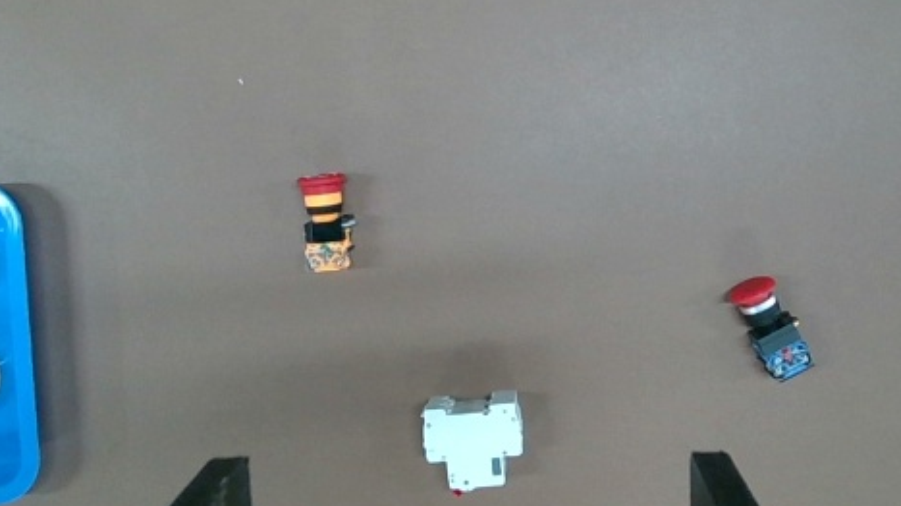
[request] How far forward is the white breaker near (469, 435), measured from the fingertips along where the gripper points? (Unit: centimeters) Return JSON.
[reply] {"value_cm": 40.9}
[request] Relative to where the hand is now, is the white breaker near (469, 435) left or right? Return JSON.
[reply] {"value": "left"}
